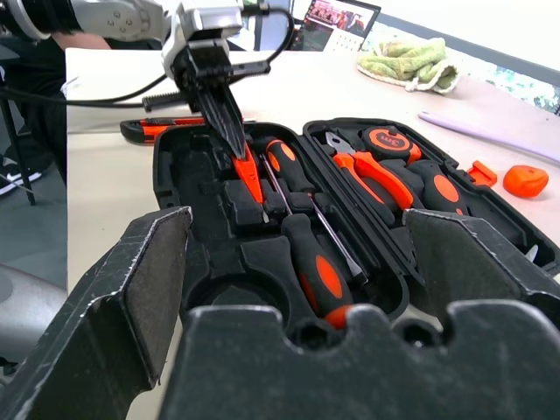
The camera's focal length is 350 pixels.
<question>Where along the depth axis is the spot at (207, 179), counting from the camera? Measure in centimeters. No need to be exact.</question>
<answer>31 cm.</answer>
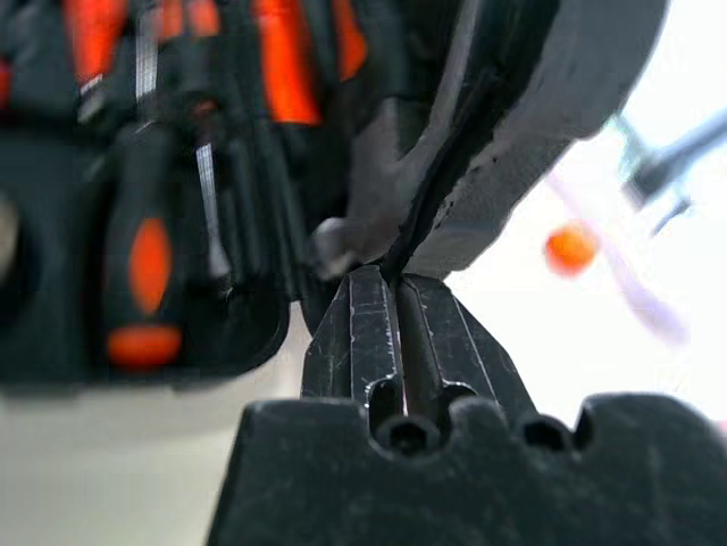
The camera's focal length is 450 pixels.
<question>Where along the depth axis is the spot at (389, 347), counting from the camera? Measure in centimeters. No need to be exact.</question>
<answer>7 cm.</answer>
